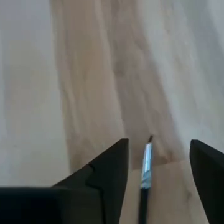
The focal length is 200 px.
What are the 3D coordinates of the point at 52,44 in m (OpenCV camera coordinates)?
(-0.048, -0.056, 0.175)

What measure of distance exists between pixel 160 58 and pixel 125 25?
0.041m

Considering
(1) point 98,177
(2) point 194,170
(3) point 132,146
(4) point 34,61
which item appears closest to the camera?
(1) point 98,177

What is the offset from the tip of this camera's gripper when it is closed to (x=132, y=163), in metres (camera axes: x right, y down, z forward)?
(-0.012, 0.018, 0.037)

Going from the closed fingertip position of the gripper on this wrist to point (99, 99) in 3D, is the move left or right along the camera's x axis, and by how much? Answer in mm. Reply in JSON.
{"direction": "left", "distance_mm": 35}

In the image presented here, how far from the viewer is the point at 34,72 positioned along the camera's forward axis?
172 millimetres

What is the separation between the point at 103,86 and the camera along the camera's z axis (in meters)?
0.159

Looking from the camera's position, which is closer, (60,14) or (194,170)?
(194,170)

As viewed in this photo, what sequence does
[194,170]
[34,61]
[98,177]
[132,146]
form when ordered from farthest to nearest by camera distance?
1. [34,61]
2. [132,146]
3. [194,170]
4. [98,177]

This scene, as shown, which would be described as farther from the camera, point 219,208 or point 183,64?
point 183,64

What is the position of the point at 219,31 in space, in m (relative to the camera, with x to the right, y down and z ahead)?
(0.086, -0.065, 0.152)

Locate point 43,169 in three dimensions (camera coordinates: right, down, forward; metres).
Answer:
(-0.049, 0.041, 0.154)

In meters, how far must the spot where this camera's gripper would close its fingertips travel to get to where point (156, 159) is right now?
0.038

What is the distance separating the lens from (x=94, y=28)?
0.171m

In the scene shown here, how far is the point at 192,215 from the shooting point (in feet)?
0.424

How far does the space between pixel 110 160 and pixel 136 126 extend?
0.072 m

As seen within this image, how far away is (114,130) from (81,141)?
26mm

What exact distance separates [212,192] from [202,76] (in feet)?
0.322

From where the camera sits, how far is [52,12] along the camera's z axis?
7.14 inches

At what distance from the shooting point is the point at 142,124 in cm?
14.8

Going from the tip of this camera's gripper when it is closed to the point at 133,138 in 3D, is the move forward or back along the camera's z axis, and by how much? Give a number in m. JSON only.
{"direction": "forward", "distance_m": 0.040}

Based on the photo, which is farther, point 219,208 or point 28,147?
point 28,147

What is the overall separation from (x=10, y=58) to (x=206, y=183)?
0.567 ft

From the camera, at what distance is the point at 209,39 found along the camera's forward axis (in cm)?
15.2

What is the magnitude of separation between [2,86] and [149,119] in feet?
0.391

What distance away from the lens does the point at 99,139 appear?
15.1cm

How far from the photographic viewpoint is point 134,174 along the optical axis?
14.1 cm
